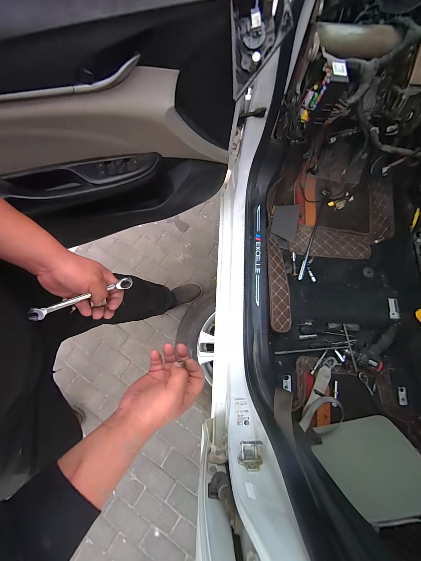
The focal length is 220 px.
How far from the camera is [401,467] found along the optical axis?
661 mm

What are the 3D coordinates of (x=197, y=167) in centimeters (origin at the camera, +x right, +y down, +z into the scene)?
(-4.1, -35.8, 69.3)

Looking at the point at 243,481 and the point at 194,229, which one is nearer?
the point at 243,481

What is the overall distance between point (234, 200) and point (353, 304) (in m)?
0.651

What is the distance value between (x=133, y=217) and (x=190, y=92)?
0.390 meters

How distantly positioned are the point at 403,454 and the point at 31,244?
1.118 meters

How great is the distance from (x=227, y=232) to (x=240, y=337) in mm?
488

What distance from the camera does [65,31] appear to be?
0.332m

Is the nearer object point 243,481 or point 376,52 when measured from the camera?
point 243,481

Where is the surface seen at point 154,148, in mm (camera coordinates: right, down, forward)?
(-151, -357, 593)

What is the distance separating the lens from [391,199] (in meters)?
0.942

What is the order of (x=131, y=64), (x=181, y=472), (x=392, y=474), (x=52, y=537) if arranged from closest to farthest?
(x=52, y=537) < (x=131, y=64) < (x=392, y=474) < (x=181, y=472)

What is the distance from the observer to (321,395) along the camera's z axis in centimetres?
81.2

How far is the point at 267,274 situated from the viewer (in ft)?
2.906

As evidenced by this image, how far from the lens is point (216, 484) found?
46.5 cm

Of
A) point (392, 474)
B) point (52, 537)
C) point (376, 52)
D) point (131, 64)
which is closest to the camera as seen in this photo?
point (52, 537)

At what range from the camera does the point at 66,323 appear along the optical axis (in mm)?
512

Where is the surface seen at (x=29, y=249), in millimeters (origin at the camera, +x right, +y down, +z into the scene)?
(-281, -48, 342)

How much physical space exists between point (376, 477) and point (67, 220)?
1.218 m

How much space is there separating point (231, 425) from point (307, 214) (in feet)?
2.979

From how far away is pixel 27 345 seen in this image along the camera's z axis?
38.1 centimetres

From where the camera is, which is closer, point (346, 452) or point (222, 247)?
point (346, 452)

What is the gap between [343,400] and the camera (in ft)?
2.657
